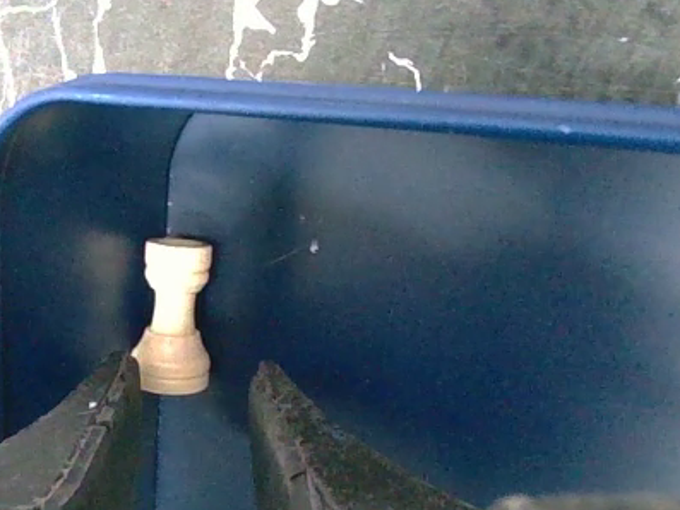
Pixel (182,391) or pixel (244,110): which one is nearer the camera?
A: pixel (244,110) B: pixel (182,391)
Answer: A
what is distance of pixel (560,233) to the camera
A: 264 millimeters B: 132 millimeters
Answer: B
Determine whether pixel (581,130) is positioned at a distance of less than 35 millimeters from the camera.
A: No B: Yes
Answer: A
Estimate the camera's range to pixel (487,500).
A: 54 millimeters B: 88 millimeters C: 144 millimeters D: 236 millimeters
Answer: C
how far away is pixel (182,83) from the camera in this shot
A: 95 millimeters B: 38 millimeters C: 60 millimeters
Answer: A
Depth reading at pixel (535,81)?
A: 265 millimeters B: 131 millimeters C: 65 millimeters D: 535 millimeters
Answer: B
